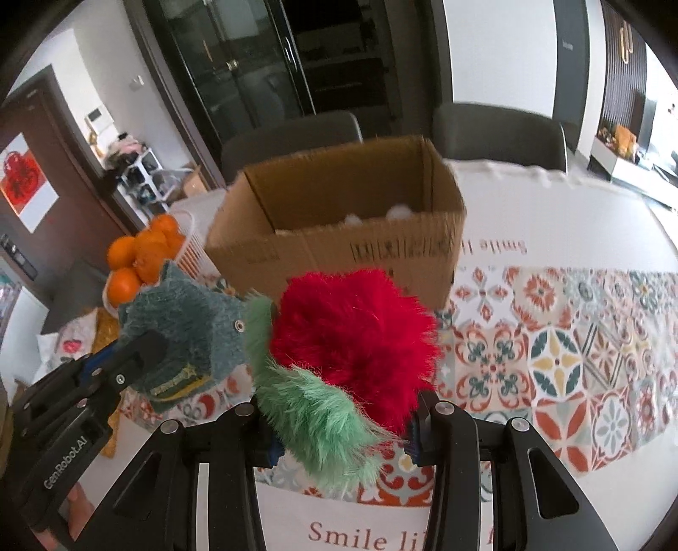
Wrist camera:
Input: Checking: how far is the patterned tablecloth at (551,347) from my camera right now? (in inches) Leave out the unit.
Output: 9.4
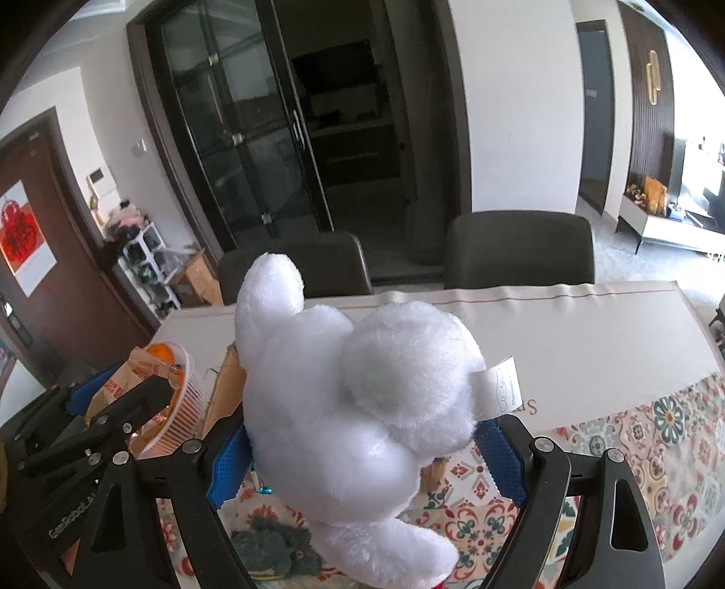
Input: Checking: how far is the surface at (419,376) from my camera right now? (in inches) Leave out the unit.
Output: 2.8
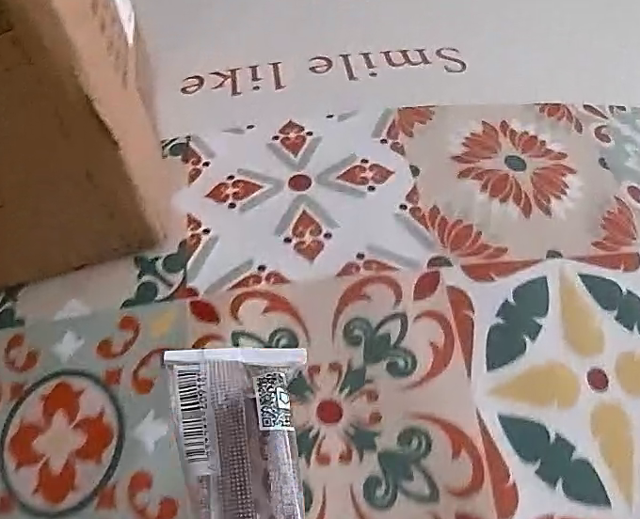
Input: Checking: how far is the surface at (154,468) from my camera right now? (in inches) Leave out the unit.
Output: 6.6
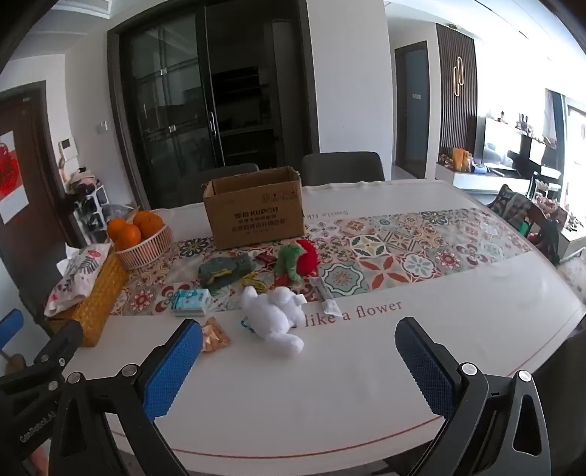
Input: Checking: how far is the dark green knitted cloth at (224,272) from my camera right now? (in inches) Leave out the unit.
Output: 18.4
